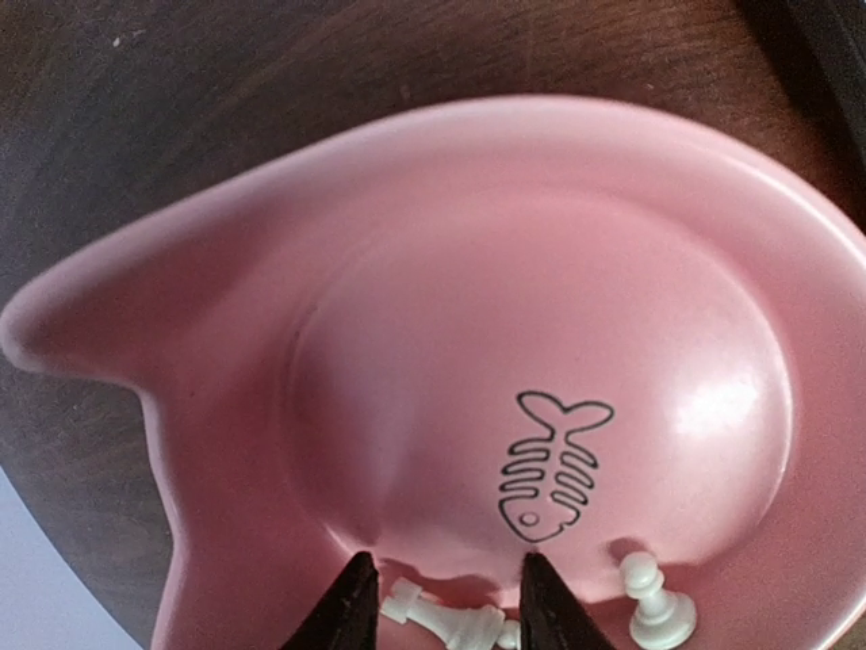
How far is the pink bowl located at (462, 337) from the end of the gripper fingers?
0.055m.
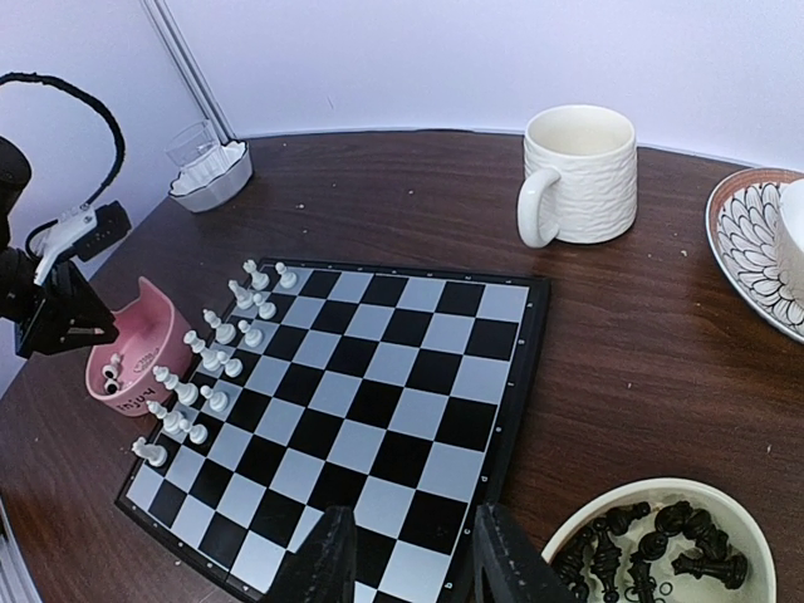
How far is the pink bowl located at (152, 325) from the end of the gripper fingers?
0.429m.
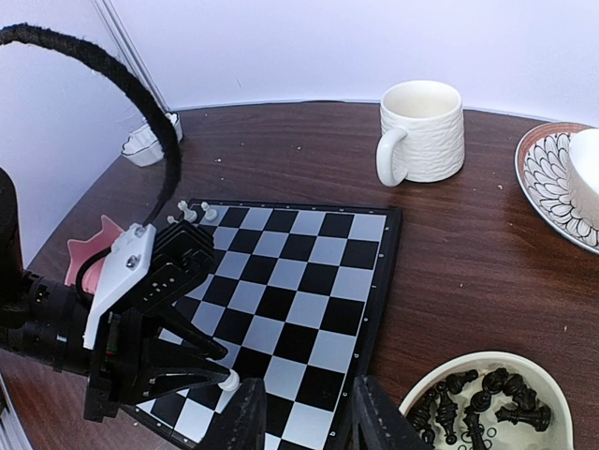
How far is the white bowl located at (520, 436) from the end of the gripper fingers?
0.190m.
